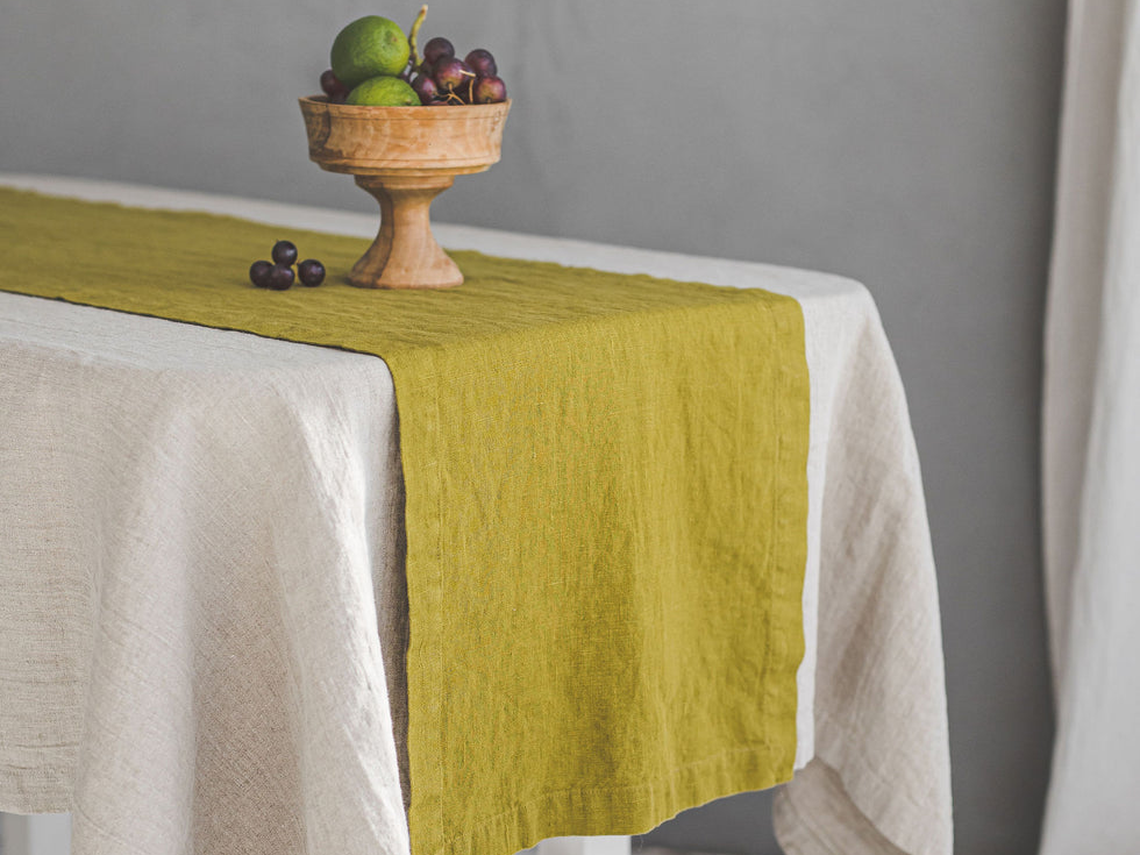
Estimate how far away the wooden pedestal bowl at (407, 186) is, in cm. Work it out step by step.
Edge pixels: (299, 106), (509, 106)
Physical size ≈ 15.3 cm
Size in the image = 509 − 299 = 210 px
Focal length ≈ 2040 px
Depth = focal length × physical size ÷ size in the image = 2040 × 15.3 ÷ 210 = 148.6 cm
